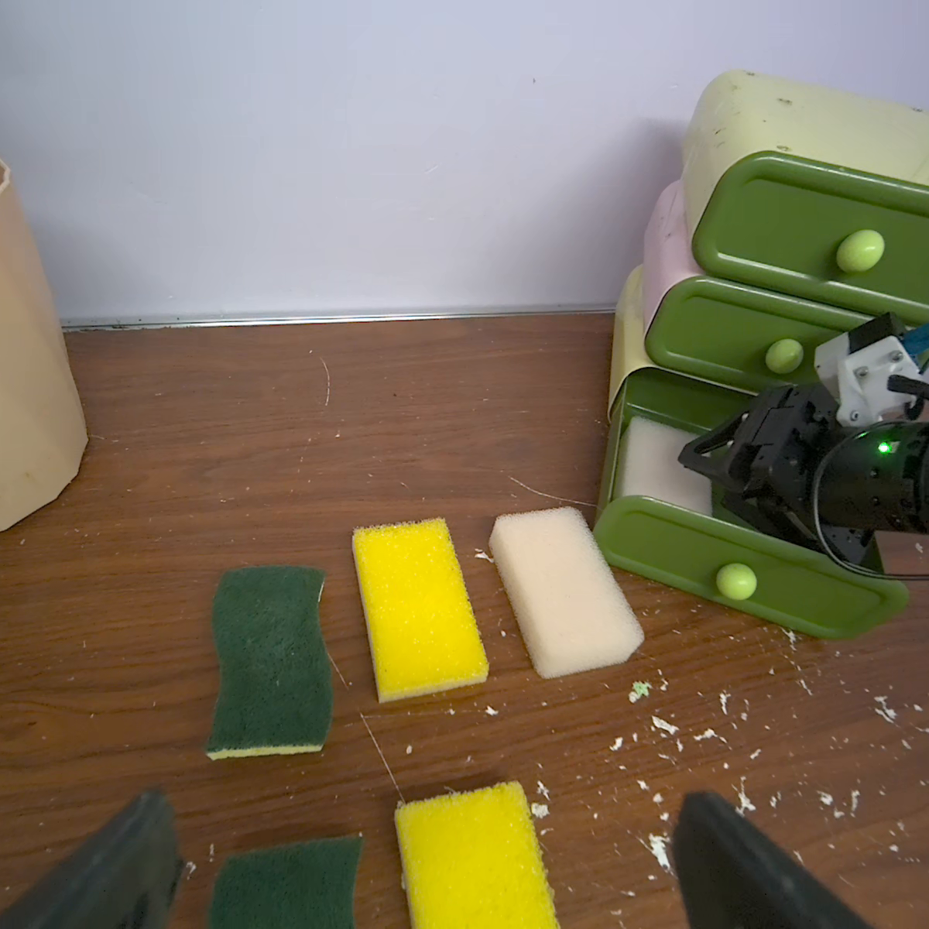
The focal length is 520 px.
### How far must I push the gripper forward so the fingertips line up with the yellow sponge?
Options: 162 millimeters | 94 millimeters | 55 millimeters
94 millimeters

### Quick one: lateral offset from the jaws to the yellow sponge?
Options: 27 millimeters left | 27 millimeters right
27 millimeters right

